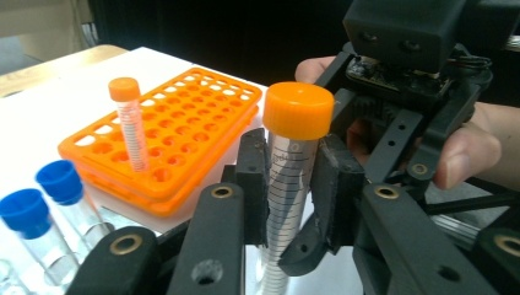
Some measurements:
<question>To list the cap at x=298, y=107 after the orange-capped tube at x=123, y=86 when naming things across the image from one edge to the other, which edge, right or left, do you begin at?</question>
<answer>Left</answer>
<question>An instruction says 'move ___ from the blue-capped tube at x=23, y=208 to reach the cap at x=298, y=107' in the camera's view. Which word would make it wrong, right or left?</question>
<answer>Left</answer>
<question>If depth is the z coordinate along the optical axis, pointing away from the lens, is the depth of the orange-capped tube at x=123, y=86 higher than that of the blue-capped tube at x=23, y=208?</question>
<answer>Yes</answer>
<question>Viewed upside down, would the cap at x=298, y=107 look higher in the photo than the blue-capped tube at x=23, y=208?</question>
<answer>No</answer>
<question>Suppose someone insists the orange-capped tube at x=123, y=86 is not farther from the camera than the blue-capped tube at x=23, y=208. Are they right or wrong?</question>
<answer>Wrong</answer>
